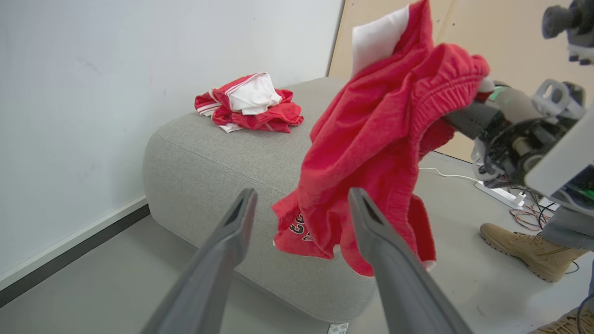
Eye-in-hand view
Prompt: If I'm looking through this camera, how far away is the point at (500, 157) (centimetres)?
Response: It's 14 centimetres away.

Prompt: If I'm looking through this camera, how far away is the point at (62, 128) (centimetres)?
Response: It's 42 centimetres away.

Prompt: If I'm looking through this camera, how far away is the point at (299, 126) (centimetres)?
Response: It's 51 centimetres away.

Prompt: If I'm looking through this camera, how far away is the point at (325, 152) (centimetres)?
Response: It's 17 centimetres away.

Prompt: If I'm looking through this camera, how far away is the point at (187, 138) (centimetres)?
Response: It's 44 centimetres away.

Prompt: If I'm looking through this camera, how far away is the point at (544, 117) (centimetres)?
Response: It's 13 centimetres away.

